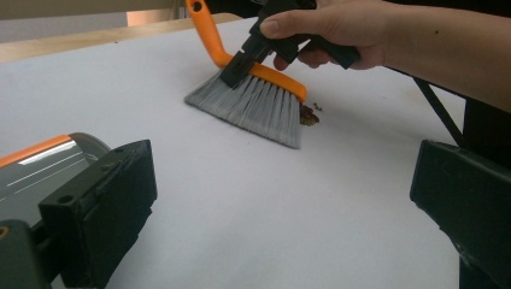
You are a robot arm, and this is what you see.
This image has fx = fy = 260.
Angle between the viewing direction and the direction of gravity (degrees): 51
